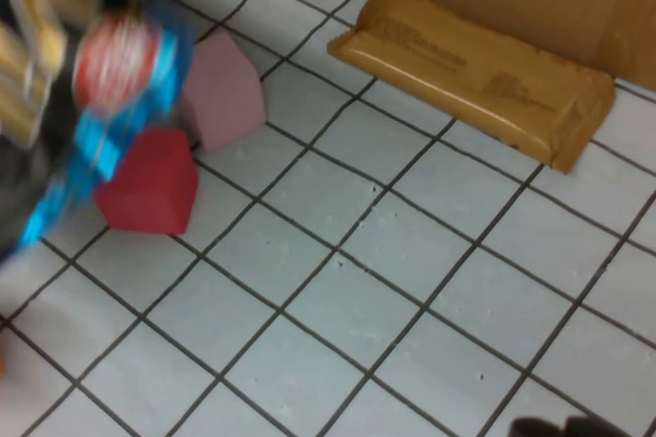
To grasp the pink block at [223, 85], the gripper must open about 4 centimetres.
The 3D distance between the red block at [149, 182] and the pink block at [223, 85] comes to 6 centimetres.
